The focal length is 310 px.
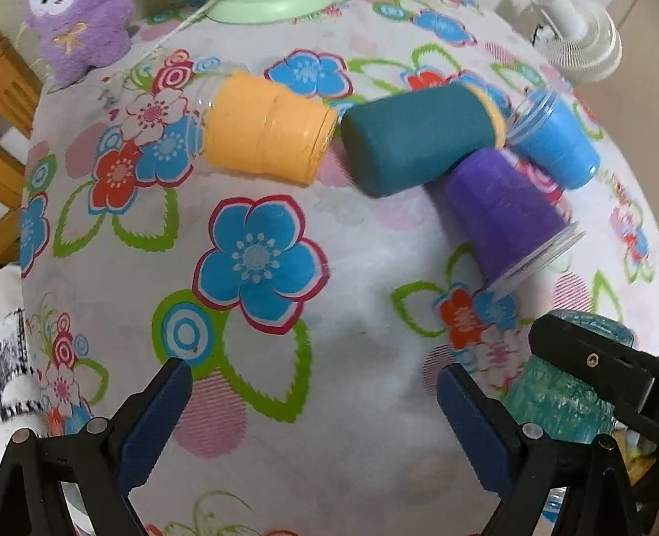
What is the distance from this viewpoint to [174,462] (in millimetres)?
154

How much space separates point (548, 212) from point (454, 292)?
0.08 meters

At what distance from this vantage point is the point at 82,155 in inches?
8.30

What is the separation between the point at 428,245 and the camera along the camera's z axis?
204 millimetres

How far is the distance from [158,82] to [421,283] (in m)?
0.31

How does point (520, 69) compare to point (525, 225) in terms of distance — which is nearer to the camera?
point (525, 225)

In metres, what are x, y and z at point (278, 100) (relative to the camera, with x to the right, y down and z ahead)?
(-0.028, -0.097, 0.158)

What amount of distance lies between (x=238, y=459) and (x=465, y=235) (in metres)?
0.21

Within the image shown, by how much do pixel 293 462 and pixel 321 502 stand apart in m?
0.04

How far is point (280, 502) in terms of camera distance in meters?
0.15

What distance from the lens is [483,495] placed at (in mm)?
157

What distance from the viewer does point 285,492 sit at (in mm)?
155

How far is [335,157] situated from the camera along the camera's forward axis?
21.7cm

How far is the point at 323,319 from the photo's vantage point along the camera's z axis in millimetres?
187

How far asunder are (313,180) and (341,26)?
0.23 metres

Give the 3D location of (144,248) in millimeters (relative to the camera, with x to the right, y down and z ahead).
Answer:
(-131, -15, 191)

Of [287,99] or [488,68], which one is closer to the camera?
[287,99]

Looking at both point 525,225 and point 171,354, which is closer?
point 525,225

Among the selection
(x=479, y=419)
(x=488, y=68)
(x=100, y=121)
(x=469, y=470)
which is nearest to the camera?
(x=479, y=419)

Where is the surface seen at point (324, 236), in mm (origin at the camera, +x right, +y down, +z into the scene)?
(-3, -20, 201)

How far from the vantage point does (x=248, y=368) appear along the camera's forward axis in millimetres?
175

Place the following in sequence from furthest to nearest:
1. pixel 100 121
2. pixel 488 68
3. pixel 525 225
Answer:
pixel 488 68
pixel 100 121
pixel 525 225

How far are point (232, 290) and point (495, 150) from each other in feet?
0.63
